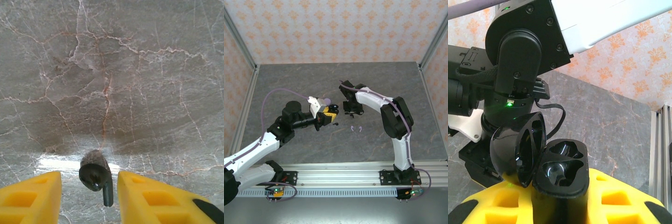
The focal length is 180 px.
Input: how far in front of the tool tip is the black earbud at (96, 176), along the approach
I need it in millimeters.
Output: 8 mm
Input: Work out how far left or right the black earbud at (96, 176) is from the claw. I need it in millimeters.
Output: 4 mm right
